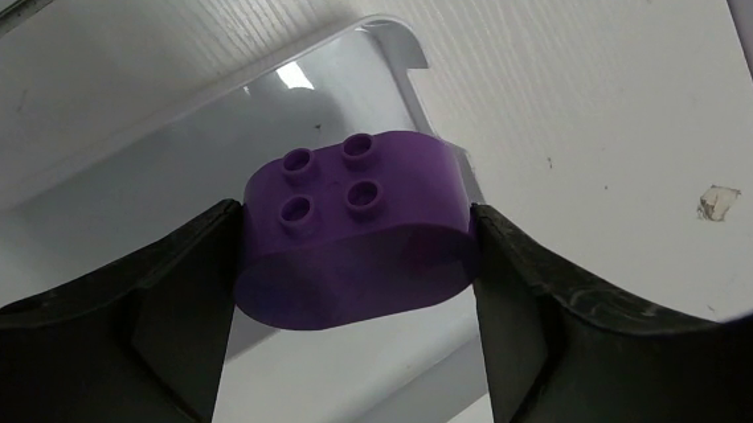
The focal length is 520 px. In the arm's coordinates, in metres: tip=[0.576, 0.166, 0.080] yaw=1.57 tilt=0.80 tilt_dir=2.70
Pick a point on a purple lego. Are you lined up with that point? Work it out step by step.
Purple lego: at (361, 234)
Going straight down, the gripper lands at: (357, 215)
Offset right in the image ≈ -0.011 m
Offset up in the image ≈ 0.005 m, ignoring height (the point only appears below the landing spot because of the viewpoint)
Image right, in the arm's axes = (cos(yaw), sin(yaw)) = (cos(1.57), sin(1.57)) = (0.001, 1.000)
Image up, in the arm's axes = (-sin(yaw), cos(yaw)) = (-1.000, 0.001)
Move = offset right · image right + offset up · image up = -0.011 · (0.001, 1.000) + 0.005 · (-1.000, 0.001) = (-0.005, -0.011) m
New position = tip + move = (0.576, 0.166) + (-0.005, -0.011) = (0.571, 0.155) m
Distance to move = √((-0.005)² + (-0.011)²) = 0.012 m
Lined up (within 0.02 m)? 0.012 < 0.02, so yes
